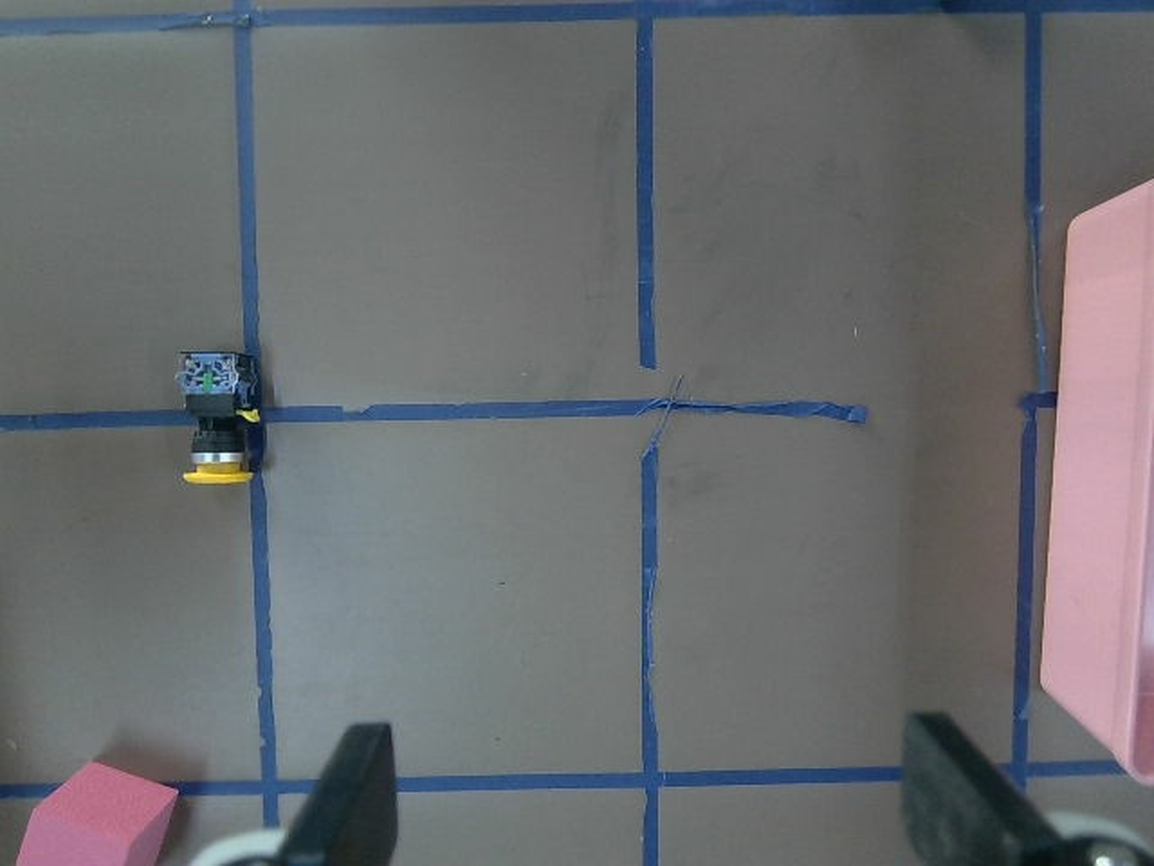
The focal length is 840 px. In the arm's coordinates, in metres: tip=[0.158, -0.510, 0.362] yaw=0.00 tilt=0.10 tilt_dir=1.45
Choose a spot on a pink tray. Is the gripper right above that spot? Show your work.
Pink tray: pixel (1100, 599)
Spot straight below the gripper: (599, 523)
Offset right in the picture ~ 0.274 m
Offset up in the picture ~ -0.041 m
Picture right, in the arm's axes = (cos(yaw), sin(yaw)) = (cos(0.00), sin(0.00)) = (1.000, 0.000)
Picture up, in the arm's axes = (-sin(yaw), cos(yaw)) = (0.000, 1.000)
Move = offset right * picture right + offset up * picture up = 0.274 * (1.000, 0.000) + (-0.041) * (0.000, 1.000) = (0.274, -0.041) m
New position = tip + move = (0.158, -0.510) + (0.274, -0.041) = (0.432, -0.551) m
Length of the move = sqrt(0.274**2 + (-0.041)**2) = 0.277 m
Lined up (within 0.02 m)? 0.277 >= 0.02, so no
